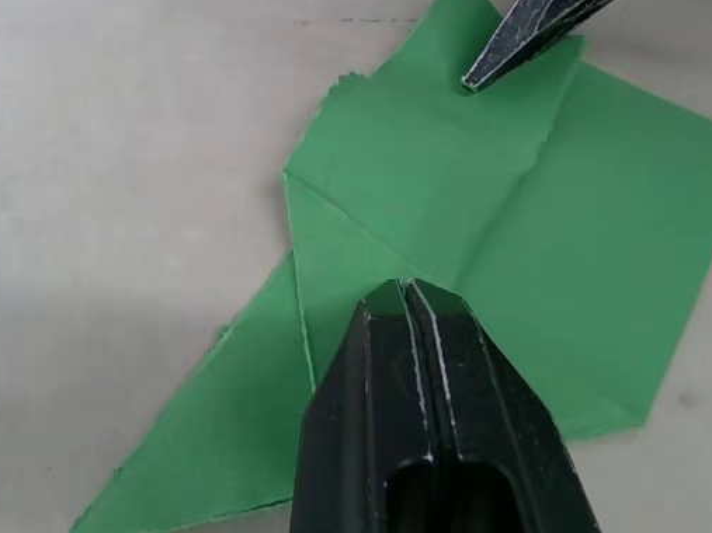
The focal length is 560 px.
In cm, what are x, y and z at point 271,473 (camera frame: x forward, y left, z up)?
(8.8, 1.3, -3.3)

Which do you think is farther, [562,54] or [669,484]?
[562,54]

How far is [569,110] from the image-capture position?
13.0cm

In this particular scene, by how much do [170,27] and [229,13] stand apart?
16 millimetres

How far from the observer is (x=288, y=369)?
96mm

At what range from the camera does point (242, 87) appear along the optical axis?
0.429 ft

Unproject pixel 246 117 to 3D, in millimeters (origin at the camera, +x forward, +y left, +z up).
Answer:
(126, 25, 34)

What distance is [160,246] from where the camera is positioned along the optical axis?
0.114m

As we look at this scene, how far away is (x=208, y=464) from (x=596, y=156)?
104 mm

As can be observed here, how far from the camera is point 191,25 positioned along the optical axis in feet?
0.468

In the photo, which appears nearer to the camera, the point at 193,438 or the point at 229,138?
the point at 193,438

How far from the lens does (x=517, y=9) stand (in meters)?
0.120

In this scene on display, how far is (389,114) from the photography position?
0.125 m

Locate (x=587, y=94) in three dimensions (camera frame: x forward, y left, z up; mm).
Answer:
(132, -56, 42)

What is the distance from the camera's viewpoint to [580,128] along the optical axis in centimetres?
12.8

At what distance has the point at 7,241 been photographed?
4.53 inches

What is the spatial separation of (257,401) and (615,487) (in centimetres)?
6.5

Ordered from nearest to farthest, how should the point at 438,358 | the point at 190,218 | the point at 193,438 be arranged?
the point at 438,358 → the point at 193,438 → the point at 190,218

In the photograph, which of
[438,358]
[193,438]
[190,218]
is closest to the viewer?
[438,358]

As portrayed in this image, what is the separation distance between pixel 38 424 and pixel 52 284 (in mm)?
29

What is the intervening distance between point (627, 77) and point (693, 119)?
19 millimetres

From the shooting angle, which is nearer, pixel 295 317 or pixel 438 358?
pixel 438 358
